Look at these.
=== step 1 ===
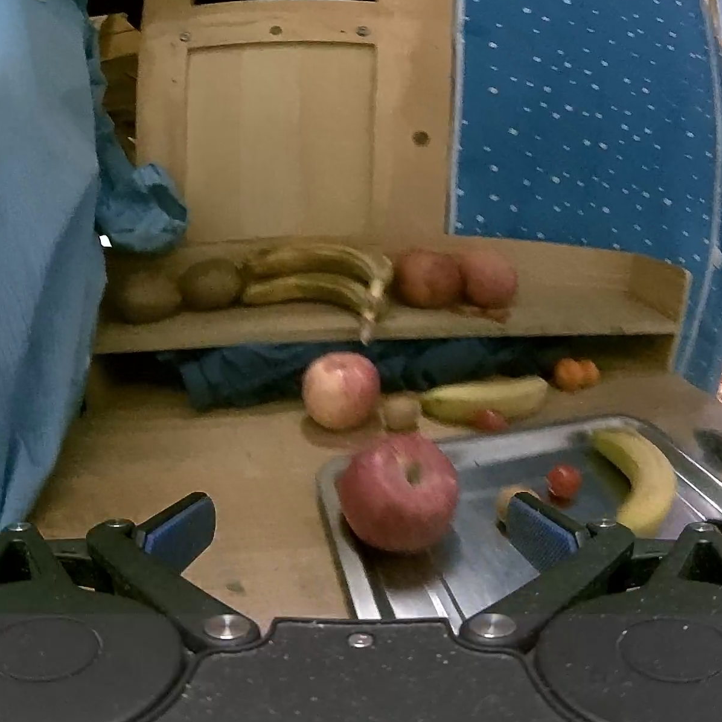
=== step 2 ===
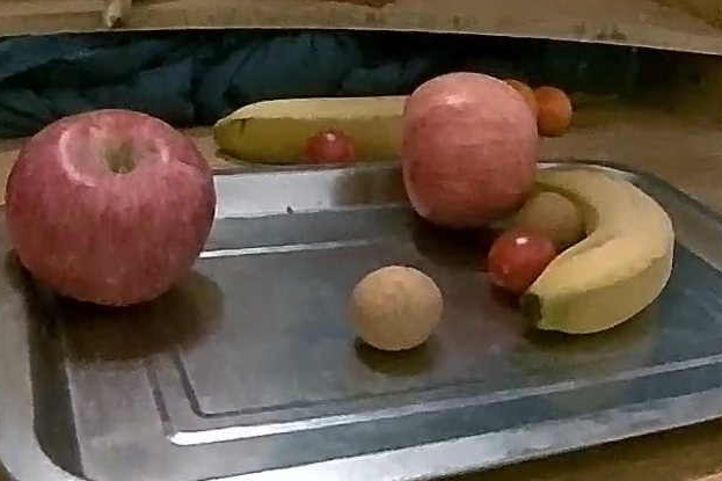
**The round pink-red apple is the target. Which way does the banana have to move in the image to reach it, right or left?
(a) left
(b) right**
(a) left

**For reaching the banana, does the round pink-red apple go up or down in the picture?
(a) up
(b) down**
(b) down

